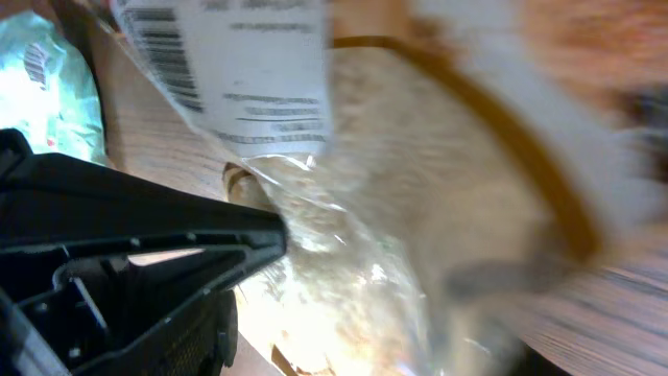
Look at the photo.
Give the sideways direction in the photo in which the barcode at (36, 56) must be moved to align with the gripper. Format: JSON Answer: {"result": "right"}
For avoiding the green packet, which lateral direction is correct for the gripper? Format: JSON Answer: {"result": "right"}
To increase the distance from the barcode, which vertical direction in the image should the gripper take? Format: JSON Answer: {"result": "down"}
